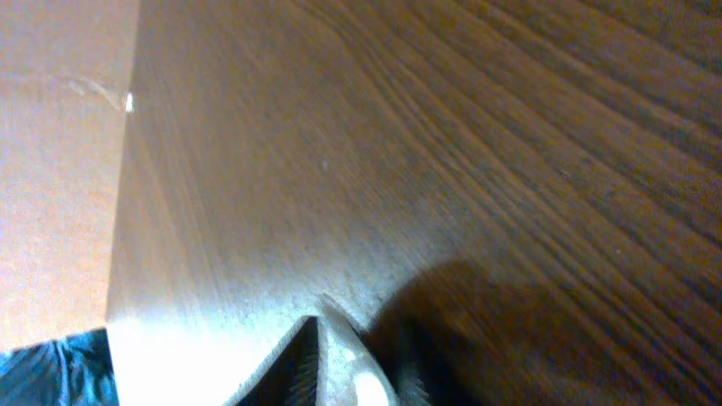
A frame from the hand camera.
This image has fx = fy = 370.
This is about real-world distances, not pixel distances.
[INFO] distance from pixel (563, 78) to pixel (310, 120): 8.3 cm
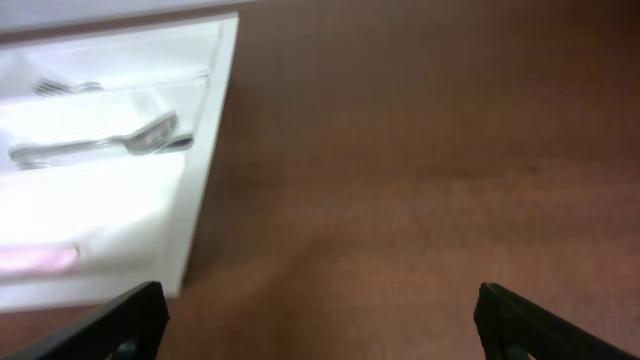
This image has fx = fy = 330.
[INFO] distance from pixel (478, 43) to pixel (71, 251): 45.6 cm
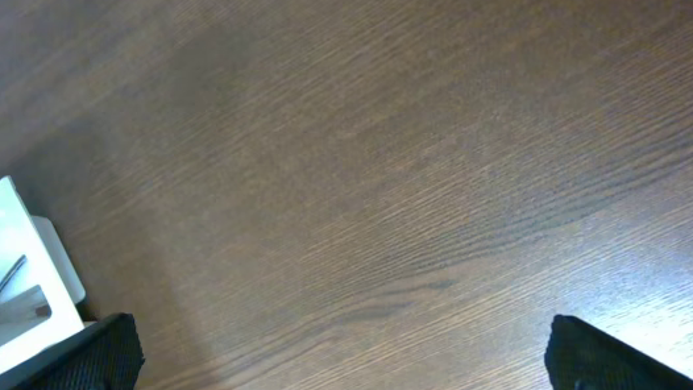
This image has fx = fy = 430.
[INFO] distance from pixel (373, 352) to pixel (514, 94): 22.1 cm
